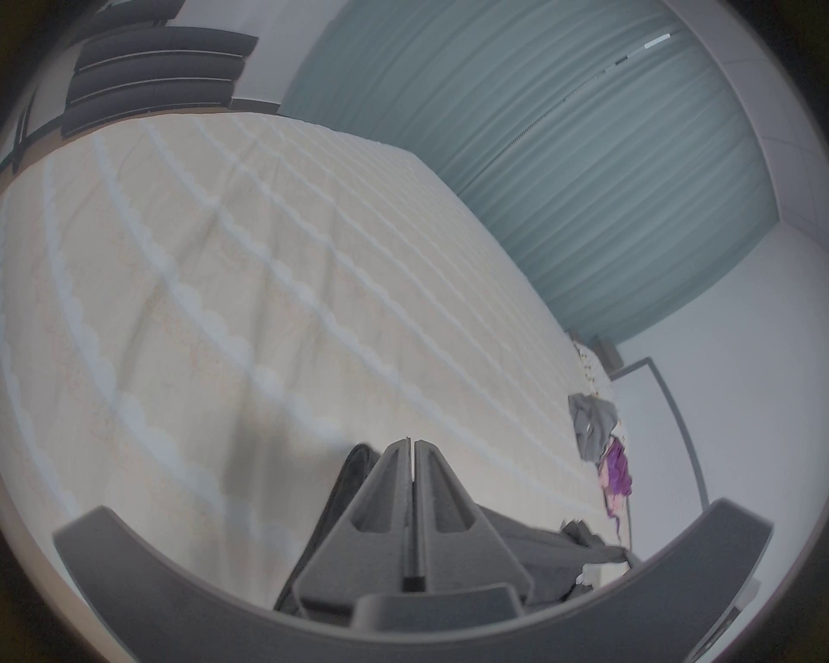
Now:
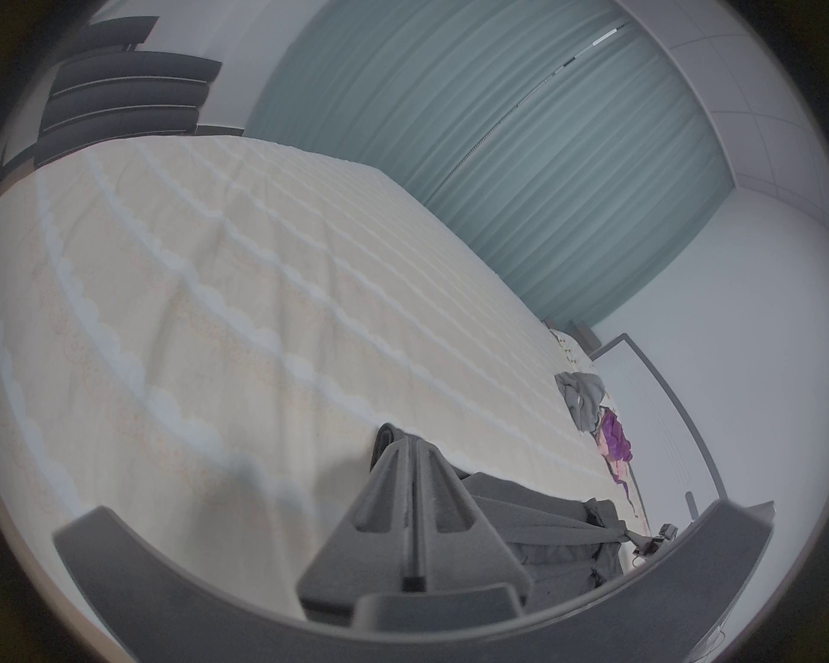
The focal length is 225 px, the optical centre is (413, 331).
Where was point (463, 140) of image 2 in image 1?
[505, 132]
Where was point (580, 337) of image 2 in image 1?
[603, 354]
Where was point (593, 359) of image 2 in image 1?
[613, 379]
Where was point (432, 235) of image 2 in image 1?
[461, 230]
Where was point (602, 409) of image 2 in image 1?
[611, 439]
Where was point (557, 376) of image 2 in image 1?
[571, 397]
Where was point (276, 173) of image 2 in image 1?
[293, 153]
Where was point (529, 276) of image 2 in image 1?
[560, 282]
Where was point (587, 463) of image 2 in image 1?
[582, 496]
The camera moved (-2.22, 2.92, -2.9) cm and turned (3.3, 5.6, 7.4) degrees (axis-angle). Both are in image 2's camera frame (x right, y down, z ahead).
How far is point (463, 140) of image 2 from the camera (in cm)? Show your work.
Match in image 1: (505, 132)
Lens distortion: too large to triangulate
Estimated depth ≈ 113.5 cm
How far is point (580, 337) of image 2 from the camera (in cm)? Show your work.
Match in image 1: (603, 354)
Lens distortion: too large to triangulate
Estimated depth ≈ 161.0 cm
